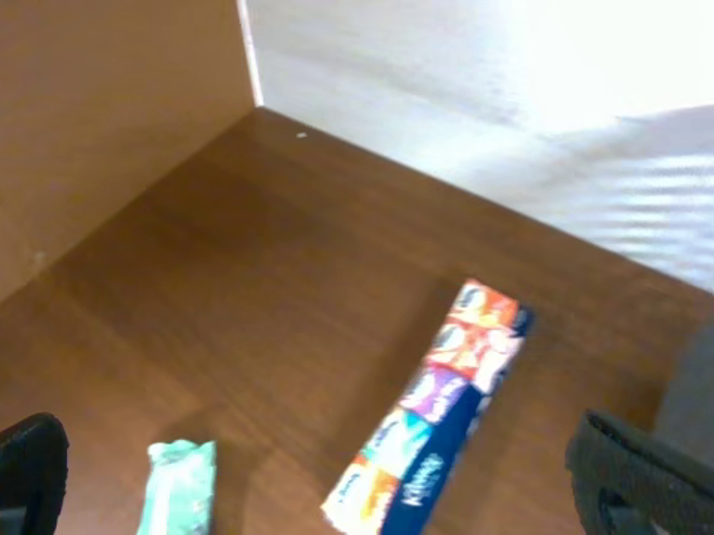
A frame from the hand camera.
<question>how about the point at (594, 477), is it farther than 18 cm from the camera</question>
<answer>No</answer>
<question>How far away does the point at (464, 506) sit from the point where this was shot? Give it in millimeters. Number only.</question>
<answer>428</answer>
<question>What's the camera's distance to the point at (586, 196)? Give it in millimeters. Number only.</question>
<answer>576</answer>
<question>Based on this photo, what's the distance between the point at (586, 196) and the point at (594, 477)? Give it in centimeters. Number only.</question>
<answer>55.6</answer>
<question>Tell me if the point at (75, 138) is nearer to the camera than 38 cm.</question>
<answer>No</answer>
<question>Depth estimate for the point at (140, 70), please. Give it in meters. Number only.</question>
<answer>0.589</answer>
